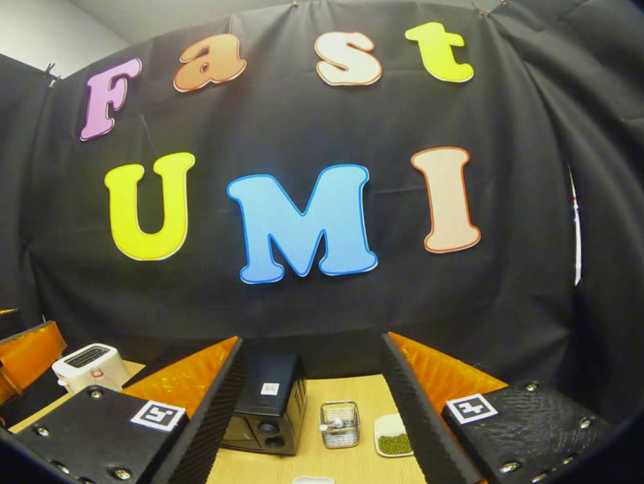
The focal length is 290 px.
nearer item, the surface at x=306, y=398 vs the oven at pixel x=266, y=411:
The oven at pixel x=266, y=411
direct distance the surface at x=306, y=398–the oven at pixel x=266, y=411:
28.5 centimeters
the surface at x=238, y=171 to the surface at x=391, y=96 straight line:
46.3 centimeters
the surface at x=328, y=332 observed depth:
71.0 centimeters
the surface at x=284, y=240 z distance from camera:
69.0 centimeters
